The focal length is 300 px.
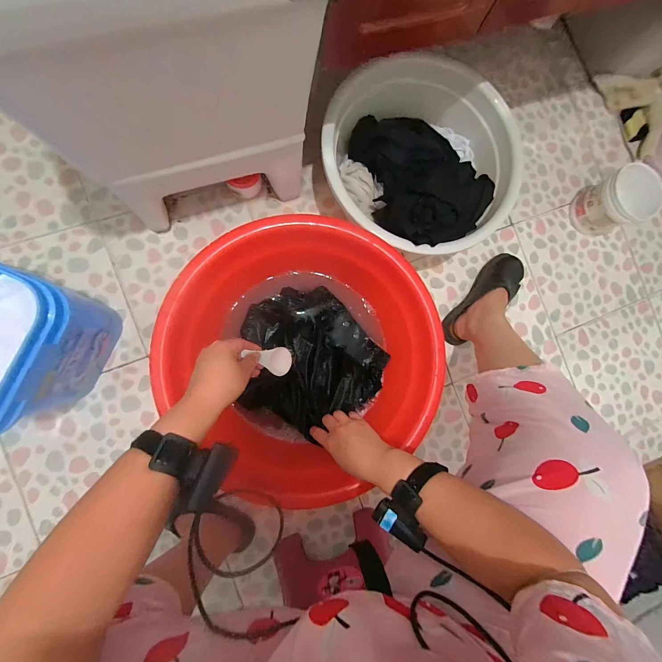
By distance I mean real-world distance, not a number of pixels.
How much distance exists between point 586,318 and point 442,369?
513mm

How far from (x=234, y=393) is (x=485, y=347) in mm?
523

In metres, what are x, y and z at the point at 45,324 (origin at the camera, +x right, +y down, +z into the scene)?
(-0.388, -0.009, 0.409)

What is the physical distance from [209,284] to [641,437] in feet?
3.549

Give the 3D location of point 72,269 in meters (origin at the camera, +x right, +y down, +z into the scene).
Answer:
(-0.546, -0.129, 0.636)

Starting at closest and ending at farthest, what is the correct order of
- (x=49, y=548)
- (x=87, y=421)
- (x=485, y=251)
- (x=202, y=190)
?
(x=49, y=548) → (x=87, y=421) → (x=202, y=190) → (x=485, y=251)

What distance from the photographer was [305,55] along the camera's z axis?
0.348 m

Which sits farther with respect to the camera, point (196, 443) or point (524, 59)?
point (524, 59)

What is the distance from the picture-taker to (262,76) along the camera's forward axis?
36.5 cm

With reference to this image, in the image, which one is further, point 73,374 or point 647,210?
point 647,210

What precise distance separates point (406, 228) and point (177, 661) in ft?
2.098

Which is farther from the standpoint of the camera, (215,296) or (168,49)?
(215,296)

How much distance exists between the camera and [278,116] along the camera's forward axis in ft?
1.449

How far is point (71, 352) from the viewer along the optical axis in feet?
1.624

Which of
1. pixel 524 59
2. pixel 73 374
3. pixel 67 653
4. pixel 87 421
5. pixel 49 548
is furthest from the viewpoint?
pixel 524 59

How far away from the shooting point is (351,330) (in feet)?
2.119

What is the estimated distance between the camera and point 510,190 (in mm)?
594

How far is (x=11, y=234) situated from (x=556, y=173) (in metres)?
1.266

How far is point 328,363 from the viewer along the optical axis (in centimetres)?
62.1

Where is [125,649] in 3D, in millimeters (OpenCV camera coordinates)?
(-191, 296, 280)

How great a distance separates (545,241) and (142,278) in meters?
0.966

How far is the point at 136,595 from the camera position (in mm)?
324

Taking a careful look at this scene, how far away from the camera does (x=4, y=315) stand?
567 mm
